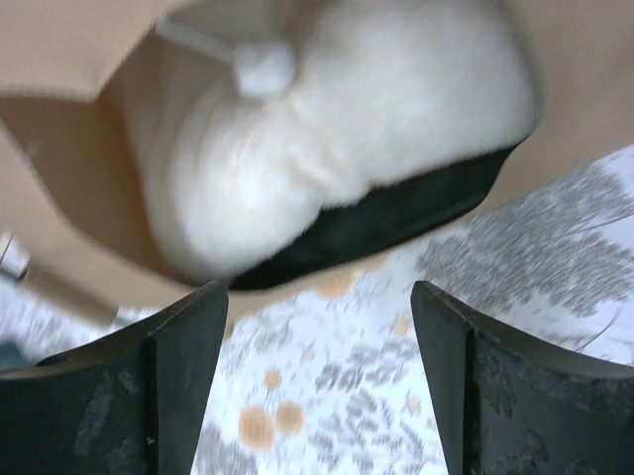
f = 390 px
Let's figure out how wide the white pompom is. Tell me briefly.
I'd say 3.7 centimetres.
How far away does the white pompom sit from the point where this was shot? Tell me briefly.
Roughly 23.0 centimetres.
